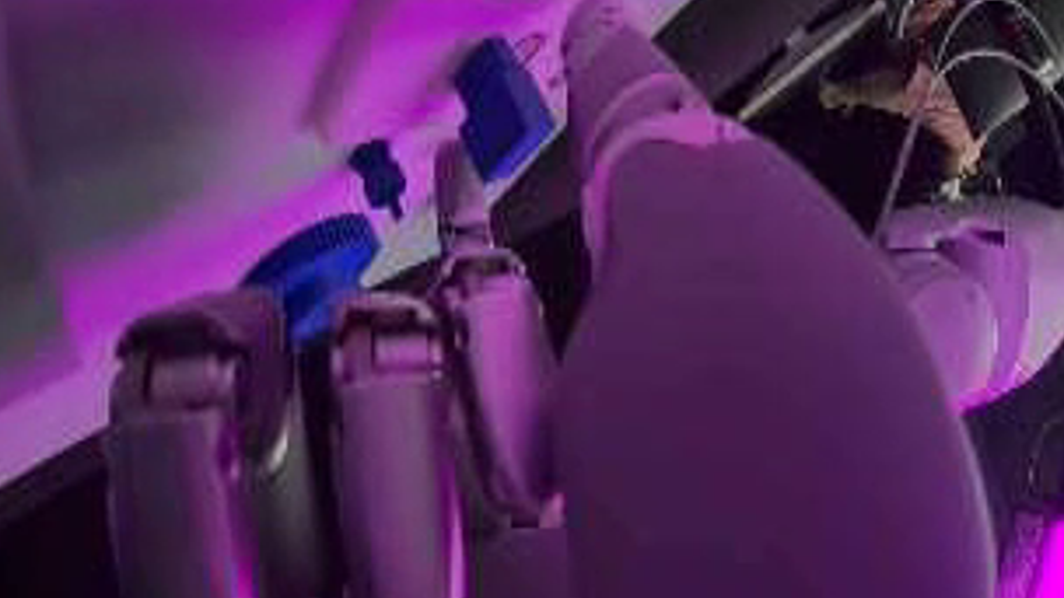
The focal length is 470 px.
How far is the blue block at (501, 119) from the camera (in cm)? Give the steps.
Physical size ~ 2.9 cm
Opposite edges: (465, 61), (526, 159)
Apparent size = sqrt((526 - 465)**2 + (159 - 61)**2) = 115 px
Distance from the camera = focal length * physical size / apparent size = 470 * 2.9 / 115 = 11.9 cm
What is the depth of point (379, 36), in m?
0.092
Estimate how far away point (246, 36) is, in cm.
7.2
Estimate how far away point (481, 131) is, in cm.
12.0
